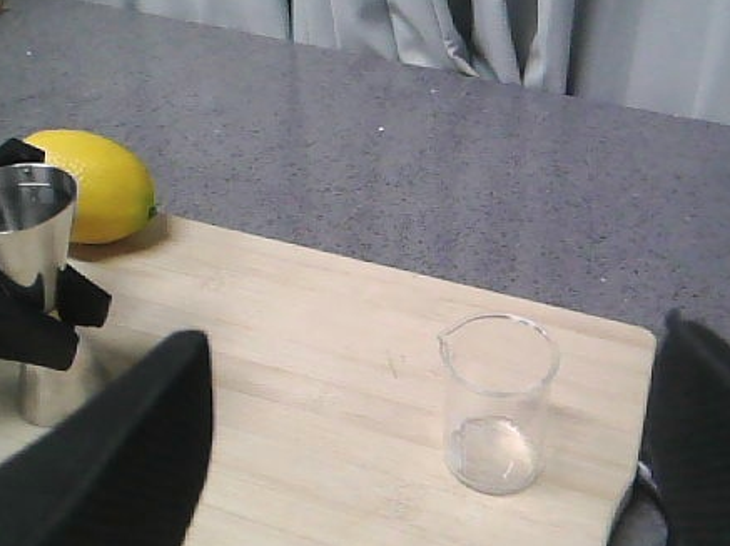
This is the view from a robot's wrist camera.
For the shortest reach from an image edge to the jigger, should the arm enter from the right or left edge?
A) left
B) right
=> A) left
If this photo were printed and then turned round through a half circle, which side would the jigger be on, left or right?
A) right
B) left
=> A) right
Which way should the wrist camera pan, left or right, to bring the lemon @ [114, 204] to the middle of the image?
A) left
B) right
=> A) left
Someone directly behind the camera, looking where it looks, wants to face the lemon. Should they turn left or right?
A) right
B) left
=> B) left
